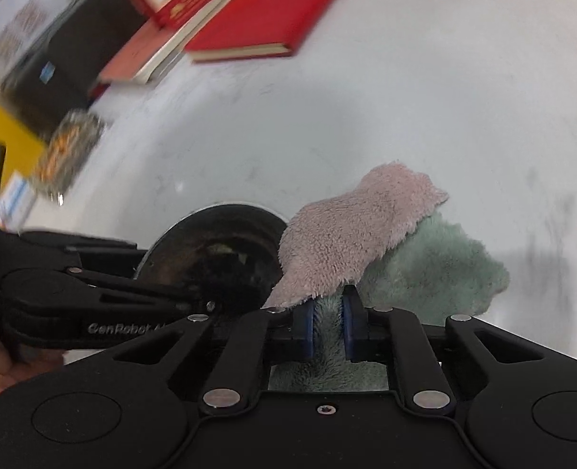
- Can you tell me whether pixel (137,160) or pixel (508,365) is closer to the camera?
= pixel (508,365)
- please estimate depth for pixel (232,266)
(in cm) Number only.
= 17.6
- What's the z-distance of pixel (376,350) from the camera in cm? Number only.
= 9.2
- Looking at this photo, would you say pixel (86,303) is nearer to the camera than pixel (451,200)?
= Yes
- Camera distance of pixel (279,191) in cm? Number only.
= 27.1
